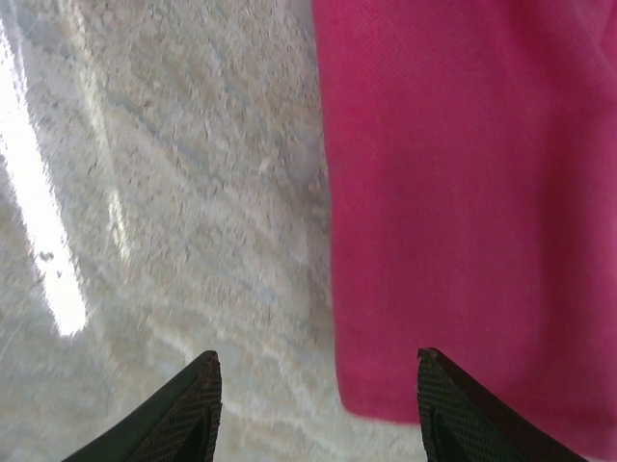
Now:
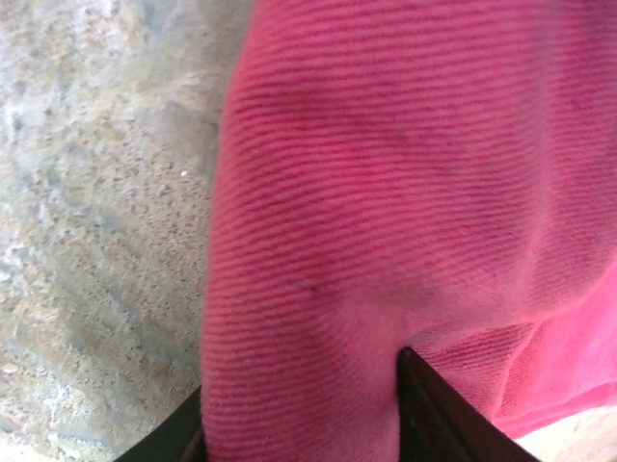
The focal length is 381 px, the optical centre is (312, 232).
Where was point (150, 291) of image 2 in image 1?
[234, 48]
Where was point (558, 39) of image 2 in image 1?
out of view
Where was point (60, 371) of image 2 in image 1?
[181, 96]
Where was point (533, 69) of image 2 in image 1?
out of view
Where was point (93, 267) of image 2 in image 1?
[202, 23]
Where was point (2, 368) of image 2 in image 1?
[153, 84]
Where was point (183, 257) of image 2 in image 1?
[253, 26]
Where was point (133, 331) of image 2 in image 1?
[223, 78]
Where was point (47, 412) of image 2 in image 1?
[173, 127]
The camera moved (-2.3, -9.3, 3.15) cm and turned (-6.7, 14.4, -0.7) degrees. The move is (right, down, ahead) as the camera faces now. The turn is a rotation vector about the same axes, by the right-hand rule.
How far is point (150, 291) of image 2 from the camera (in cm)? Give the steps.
Same point in image 1: (234, 48)
Lens distortion: small
Without the rotation = (234, 48) rotated by (6.7, -14.4, 0.7) degrees = (119, -33)
Parallax in y = -33 - 291 = -324 px
Pixels from centre = -33 - 232 = -265 px
Depth = (focal length · move down - pixels from centre · move ahead) / parallax = (381 · (-9.3) - (-265) · 3.15) / (-324) = (-3543.3 - (-834.75)) / (-324) = -2708.55 / (-324) = 8.4 cm
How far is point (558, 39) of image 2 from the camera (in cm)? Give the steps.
Same point in image 1: out of view, so can't triangulate
Estimated depth ≈ 8.6 cm
